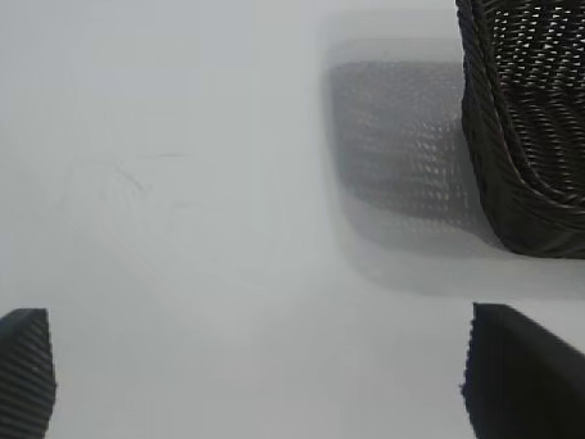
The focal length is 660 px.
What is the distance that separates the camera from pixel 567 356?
10.4cm

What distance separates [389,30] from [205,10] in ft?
0.512

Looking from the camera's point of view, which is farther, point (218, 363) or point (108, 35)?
point (108, 35)

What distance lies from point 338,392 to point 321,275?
2.91 inches

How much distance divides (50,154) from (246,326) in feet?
0.614

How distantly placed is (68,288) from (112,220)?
54 mm

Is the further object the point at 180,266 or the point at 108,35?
the point at 108,35

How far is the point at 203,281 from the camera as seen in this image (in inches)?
15.68

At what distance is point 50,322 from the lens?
0.373m

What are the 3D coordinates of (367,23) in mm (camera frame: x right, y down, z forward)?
(63, -166, 561)

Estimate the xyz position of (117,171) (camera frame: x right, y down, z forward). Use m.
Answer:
(-0.119, -0.033, 0.445)

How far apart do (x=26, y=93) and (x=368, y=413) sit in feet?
1.087

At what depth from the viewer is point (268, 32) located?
54.4cm

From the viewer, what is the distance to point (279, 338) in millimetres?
380

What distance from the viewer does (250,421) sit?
0.350 metres

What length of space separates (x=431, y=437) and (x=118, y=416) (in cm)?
16.3

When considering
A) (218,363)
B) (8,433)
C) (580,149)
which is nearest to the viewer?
(8,433)

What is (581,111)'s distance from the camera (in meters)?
0.498

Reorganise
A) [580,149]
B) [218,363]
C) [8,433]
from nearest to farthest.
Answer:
[8,433]
[218,363]
[580,149]

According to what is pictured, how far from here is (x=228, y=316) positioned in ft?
1.267

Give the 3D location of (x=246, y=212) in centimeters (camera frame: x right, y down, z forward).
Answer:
(-3.0, -0.5, 43.3)

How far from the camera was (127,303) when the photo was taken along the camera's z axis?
0.385 meters
